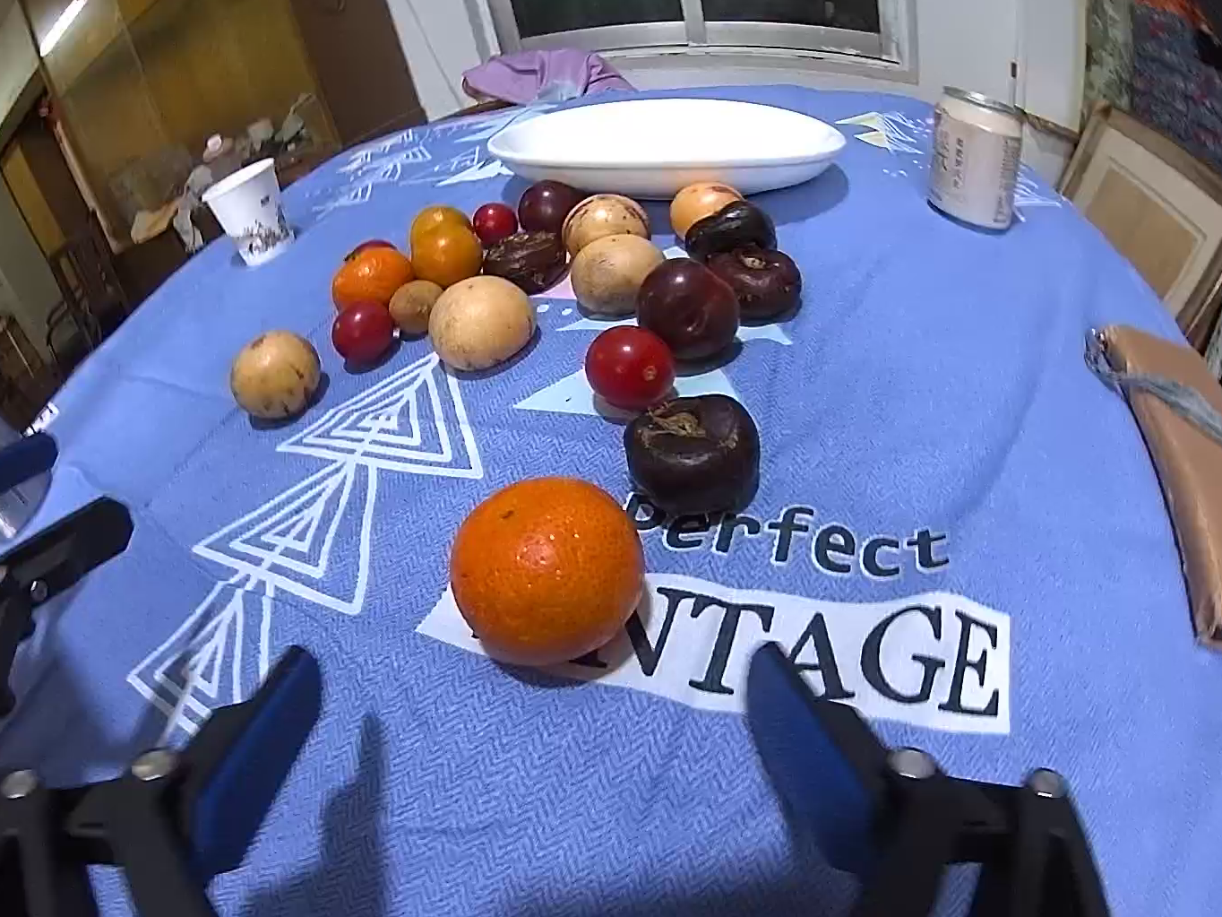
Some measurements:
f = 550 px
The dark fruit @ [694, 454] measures 1.5 inches across.
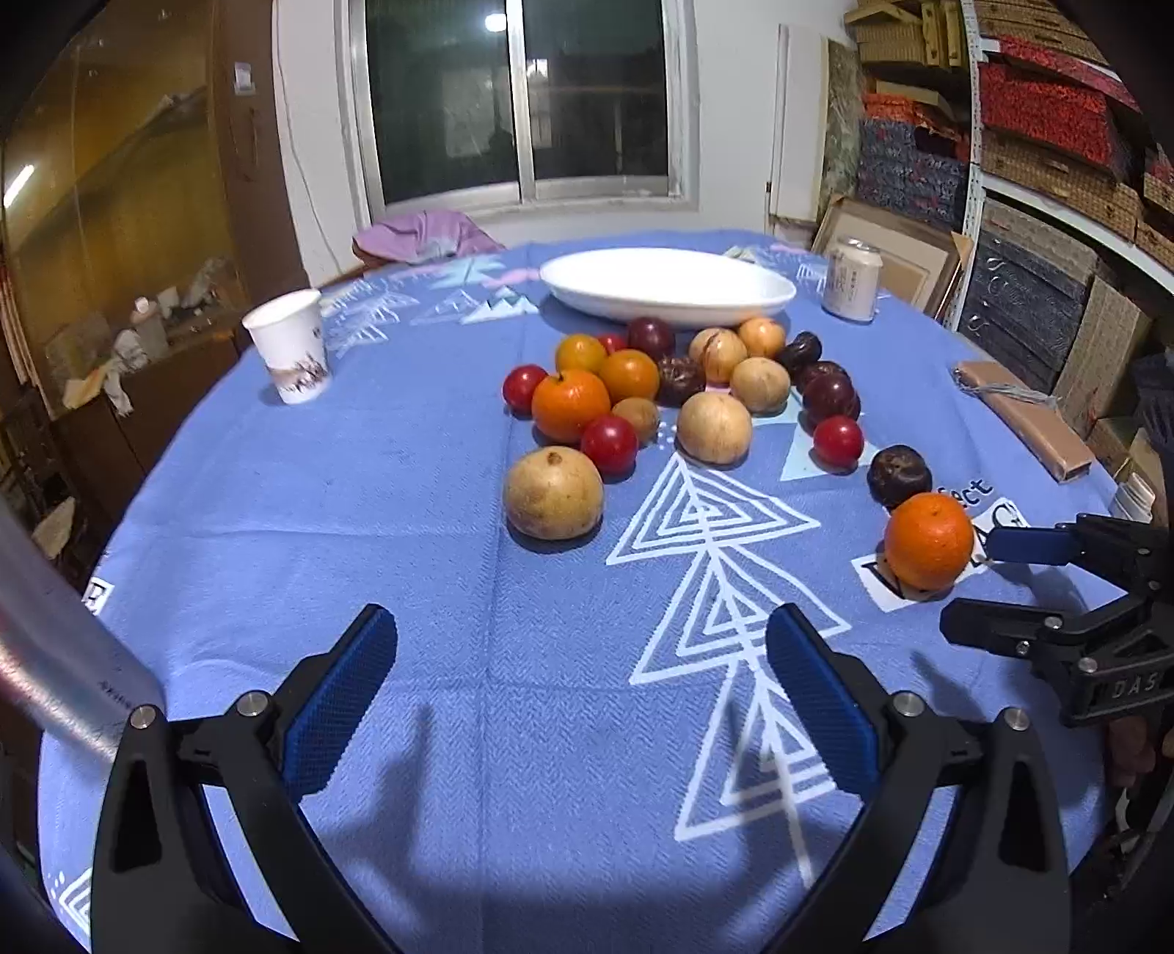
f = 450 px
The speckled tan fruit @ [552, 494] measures 1.7 inches across.
